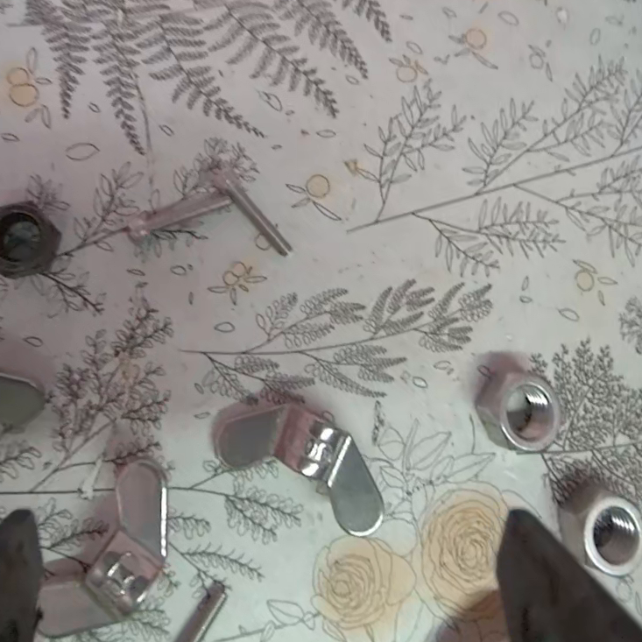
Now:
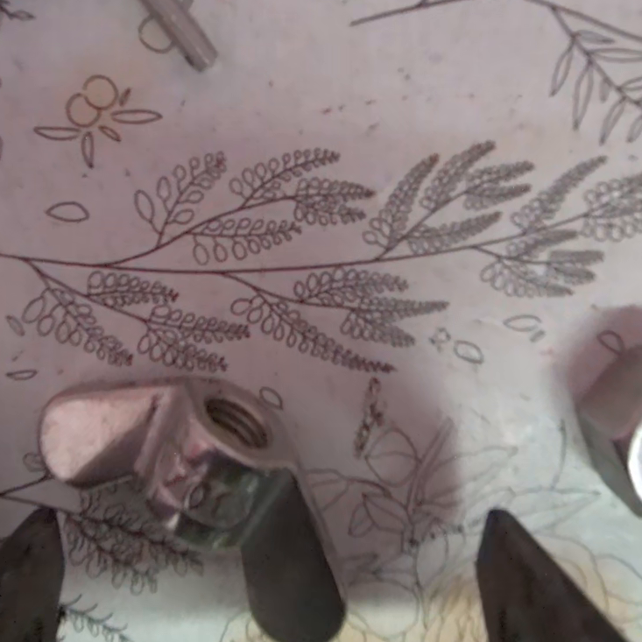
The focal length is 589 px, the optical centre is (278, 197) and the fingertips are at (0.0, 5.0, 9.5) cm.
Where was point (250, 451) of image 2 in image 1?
[332, 426]
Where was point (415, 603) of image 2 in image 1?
[414, 531]
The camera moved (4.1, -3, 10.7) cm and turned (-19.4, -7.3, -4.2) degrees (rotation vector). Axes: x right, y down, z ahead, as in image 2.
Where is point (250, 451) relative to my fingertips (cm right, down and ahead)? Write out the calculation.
Same point in image 1: (332, 426)
Lens distortion: small
Without the rotation = (332, 426) rotated by (19.4, 7.3, 4.2) degrees = (394, 224)
Disparity in y = 224 - 451 = -227 px
Pixels from centre = 224 - 197 = 27 px
Depth = (focal length * move down - pixels from centre * move ahead) / disparity = (589 * (-3) - 27 * 10.7) / (-227) = (-1767 - 288.9) / (-227) = -2055.9 / (-227) = 9.1 cm
Right of the camera ≈ -0.4 cm
Down from the camera ≈ 3.7 cm
Offset = (right, down, depth) - fingertips = (-0.4, 3.7, 9.1) - (0.0, 5.0, 9.5) = (-0.4, -1.3, -0.4) cm
If I closed now, would that point be between the fingertips? maybe
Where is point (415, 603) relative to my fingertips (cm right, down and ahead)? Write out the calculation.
Same point in image 1: (414, 531)
Lens distortion: small
Without the rotation = (414, 531) rotated by (19.4, 7.3, 4.2) degrees = (458, 319)
Disparity in y = 319 - 603 = -284 px
Pixels from centre = 319 - 197 = 122 px
Depth = (focal length * move down - pixels from centre * move ahead) / disparity = (589 * (-3) - 122 * 10.7) / (-284) = (-1767 - 1305.4) / (-284) = -3072.4 / (-284) = 10.8 cm
Right of the camera ≈ 2.5 cm
Down from the camera ≈ 6.9 cm
Offset = (right, down, depth) - fingertips = (2.5, 6.9, 10.8) - (0.0, 5.0, 9.5) = (2.5, 1.9, 1.3) cm
If I closed now, would that point be between the fingertips? no
